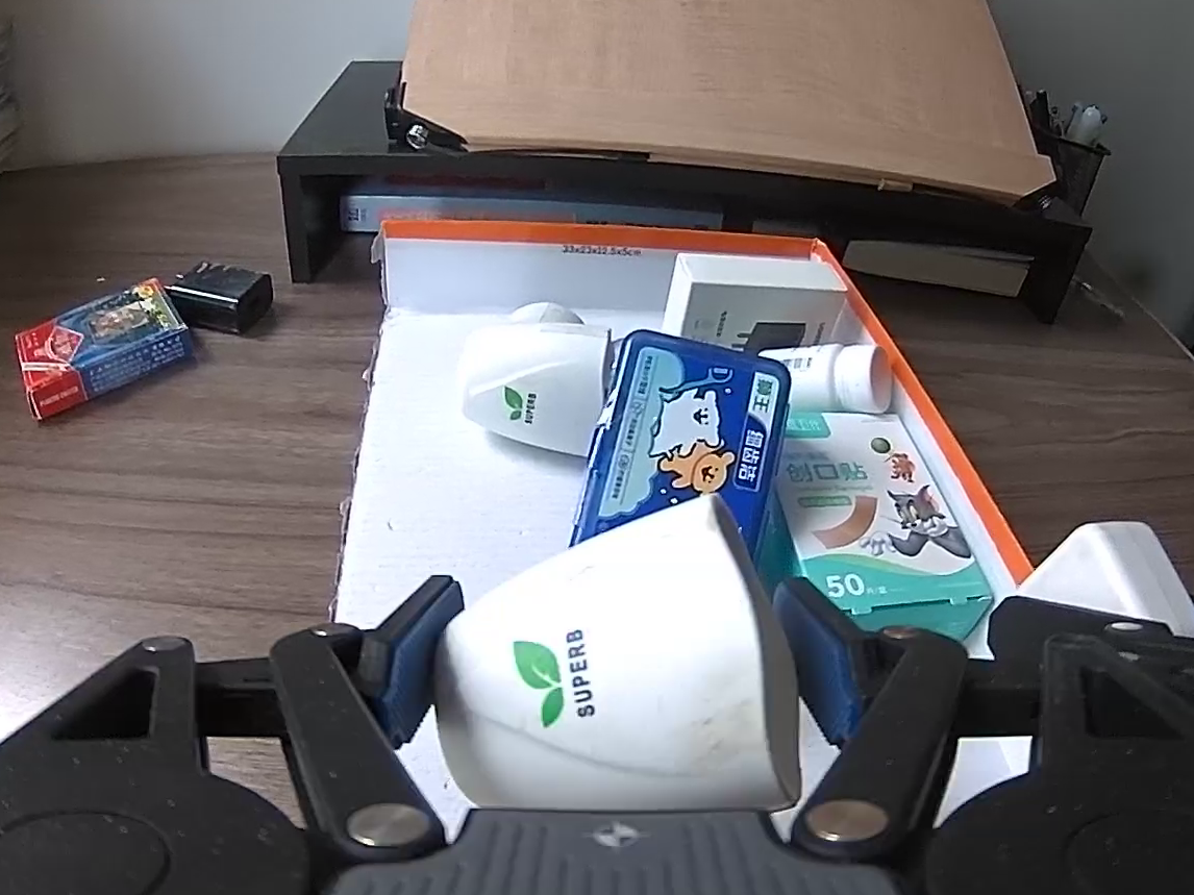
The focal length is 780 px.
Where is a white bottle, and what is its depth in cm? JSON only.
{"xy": [835, 378], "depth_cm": 31.4}
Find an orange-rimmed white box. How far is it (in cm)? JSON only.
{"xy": [458, 501], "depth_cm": 29.4}
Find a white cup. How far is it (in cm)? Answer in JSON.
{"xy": [626, 675], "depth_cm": 10.4}
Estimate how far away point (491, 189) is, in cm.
43.8
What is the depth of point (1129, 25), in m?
0.543
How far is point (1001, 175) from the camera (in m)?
0.403
